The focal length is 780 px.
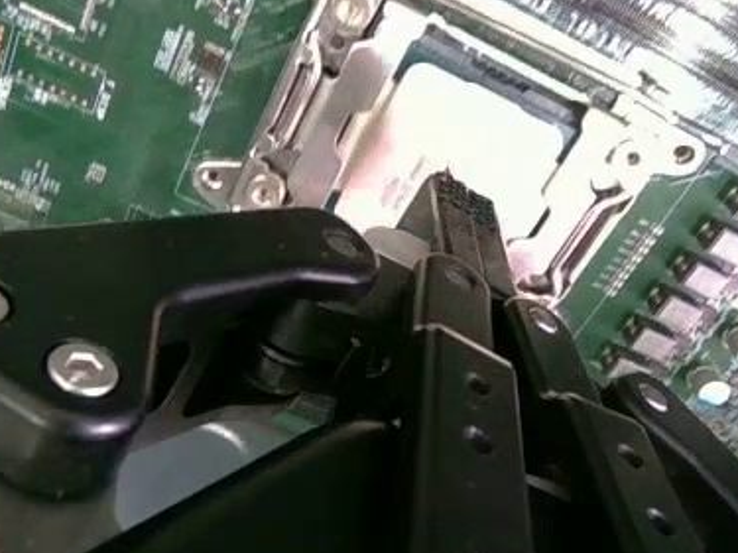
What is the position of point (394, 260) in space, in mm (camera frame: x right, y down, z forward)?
(4, -3, 127)

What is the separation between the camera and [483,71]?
16.5 cm

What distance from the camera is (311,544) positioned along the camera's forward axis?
7.1cm

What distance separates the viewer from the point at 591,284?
0.639 feet

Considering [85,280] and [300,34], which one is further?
[300,34]

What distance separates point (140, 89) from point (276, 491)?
126 mm

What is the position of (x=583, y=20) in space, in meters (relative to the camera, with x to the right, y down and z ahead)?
(0.045, -0.053, 0.162)

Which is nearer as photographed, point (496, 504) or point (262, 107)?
point (496, 504)

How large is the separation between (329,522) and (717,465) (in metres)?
0.064

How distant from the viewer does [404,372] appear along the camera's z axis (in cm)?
9.8

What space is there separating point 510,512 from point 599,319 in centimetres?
13.2

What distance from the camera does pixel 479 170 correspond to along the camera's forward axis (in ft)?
0.567

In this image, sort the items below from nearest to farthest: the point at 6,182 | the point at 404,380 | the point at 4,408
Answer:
the point at 4,408
the point at 404,380
the point at 6,182

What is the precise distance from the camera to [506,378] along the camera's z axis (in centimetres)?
10.0

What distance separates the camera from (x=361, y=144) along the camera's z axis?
0.172 meters

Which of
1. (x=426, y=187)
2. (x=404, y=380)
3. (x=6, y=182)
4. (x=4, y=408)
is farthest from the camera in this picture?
(x=6, y=182)

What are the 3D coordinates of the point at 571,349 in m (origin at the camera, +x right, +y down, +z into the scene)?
(0.032, 0.012, 0.123)

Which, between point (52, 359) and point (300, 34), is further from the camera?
point (300, 34)

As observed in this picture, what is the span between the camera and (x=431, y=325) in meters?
0.104

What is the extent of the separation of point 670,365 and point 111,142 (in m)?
0.152

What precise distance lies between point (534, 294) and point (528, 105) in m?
0.047

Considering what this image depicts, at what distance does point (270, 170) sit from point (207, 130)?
1.7 centimetres

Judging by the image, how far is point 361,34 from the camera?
162 mm
